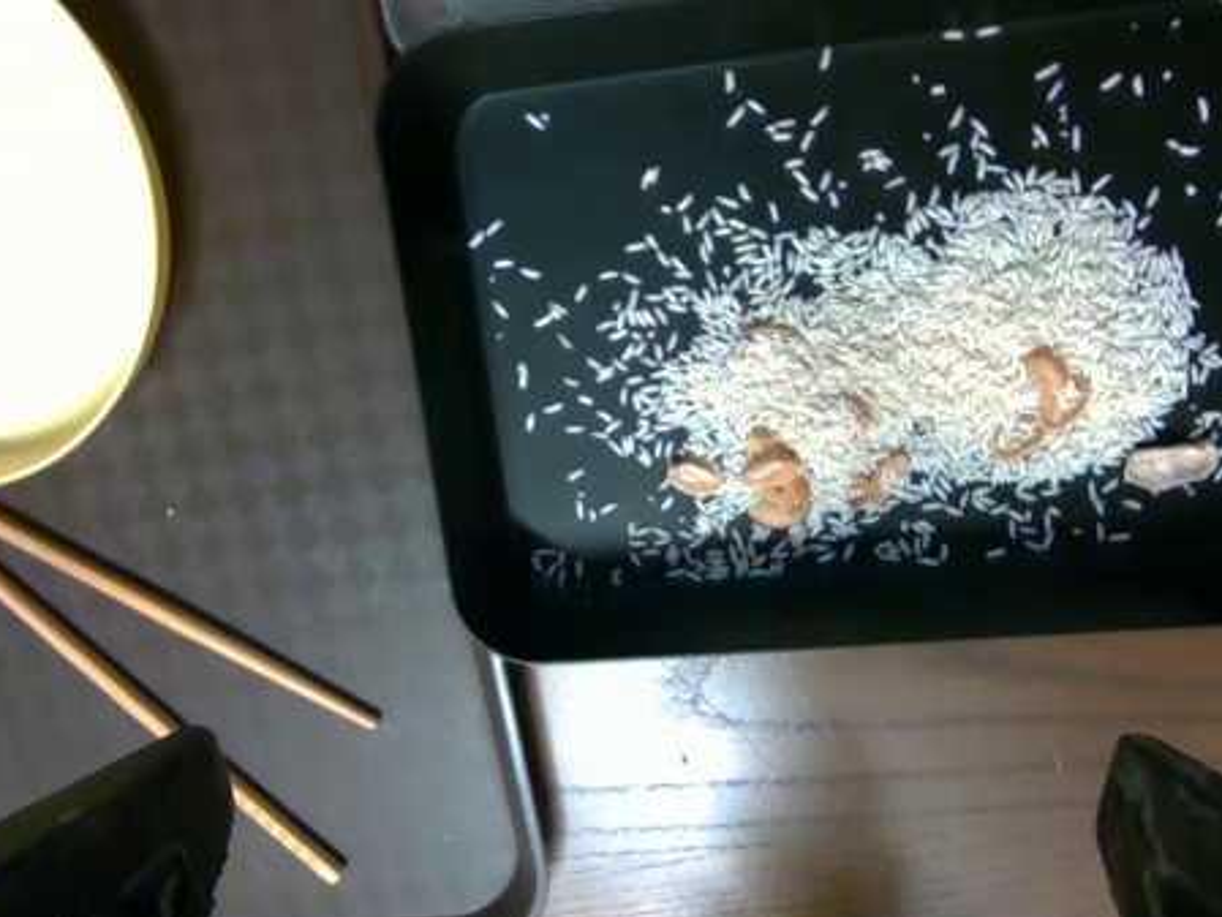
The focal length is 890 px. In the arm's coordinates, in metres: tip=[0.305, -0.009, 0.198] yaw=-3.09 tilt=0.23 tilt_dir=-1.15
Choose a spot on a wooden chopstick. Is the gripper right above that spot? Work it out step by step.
Wooden chopstick: at (77, 651)
Spot straight below the gripper: (709, 460)
Error right in the picture ≈ -0.243 m
Error up in the picture ≈ -0.082 m
Picture right, in the arm's axes = (cos(yaw), sin(yaw)) = (cos(-3.09), sin(-3.09)) = (-0.999, -0.052)
Picture up, in the arm's axes = (-sin(yaw), cos(yaw)) = (0.052, -0.999)
Move = error right × picture right + error up × picture up = -0.243 × (-0.999, -0.052) + (-0.082) × (0.052, -0.999) = (0.238, 0.095) m
New position = tip + move = (0.305, -0.009) + (0.238, 0.095) = (0.543, 0.086) m
Distance to move = √(0.238² + 0.095²) = 0.256 m
Lined up (within 0.02 m)? 0.256 ≥ 0.02, so no
